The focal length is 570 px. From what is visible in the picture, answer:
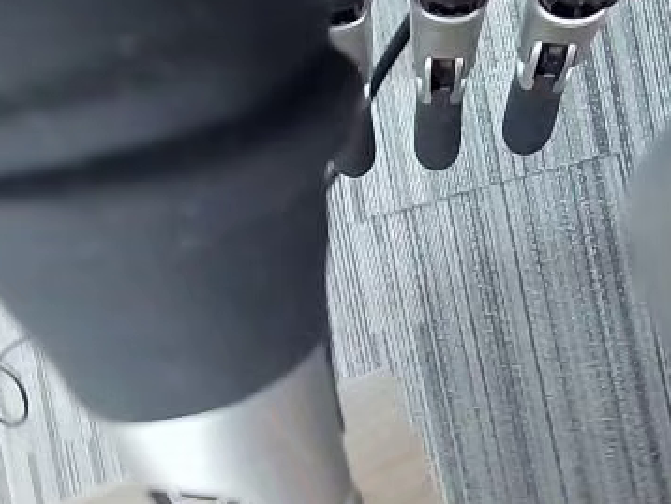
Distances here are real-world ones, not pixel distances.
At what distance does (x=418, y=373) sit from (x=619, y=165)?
0.985 feet

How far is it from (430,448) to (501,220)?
0.27 metres

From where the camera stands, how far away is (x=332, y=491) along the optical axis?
6.5cm

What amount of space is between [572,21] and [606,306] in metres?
0.47

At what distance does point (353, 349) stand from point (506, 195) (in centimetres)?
25.3

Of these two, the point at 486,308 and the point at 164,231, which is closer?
the point at 164,231

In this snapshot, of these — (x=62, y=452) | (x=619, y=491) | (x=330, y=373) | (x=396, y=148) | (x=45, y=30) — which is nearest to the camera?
(x=45, y=30)

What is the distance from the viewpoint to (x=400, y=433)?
1.911 feet

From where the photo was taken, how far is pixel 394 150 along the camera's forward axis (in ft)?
2.13

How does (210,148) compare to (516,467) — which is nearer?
(210,148)

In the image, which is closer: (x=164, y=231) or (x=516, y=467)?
(x=164, y=231)

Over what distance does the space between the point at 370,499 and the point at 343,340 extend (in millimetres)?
221

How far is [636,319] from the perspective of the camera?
0.52m

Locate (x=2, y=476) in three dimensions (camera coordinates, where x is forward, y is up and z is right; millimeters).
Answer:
(1039, -405, -596)

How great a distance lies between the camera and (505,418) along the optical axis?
0.59 m

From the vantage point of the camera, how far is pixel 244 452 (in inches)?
2.19

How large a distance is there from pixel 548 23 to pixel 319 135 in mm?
108

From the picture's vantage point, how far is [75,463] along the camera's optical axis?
0.94 meters

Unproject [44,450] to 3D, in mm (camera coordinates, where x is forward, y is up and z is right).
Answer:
(980, -338, -493)

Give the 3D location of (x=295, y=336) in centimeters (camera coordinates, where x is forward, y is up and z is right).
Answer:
(5.6, -0.8, -0.4)

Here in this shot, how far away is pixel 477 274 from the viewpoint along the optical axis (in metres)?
0.60

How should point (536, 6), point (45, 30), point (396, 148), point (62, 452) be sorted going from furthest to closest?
point (62, 452) > point (396, 148) > point (536, 6) > point (45, 30)

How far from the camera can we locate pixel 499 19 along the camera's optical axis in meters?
0.59
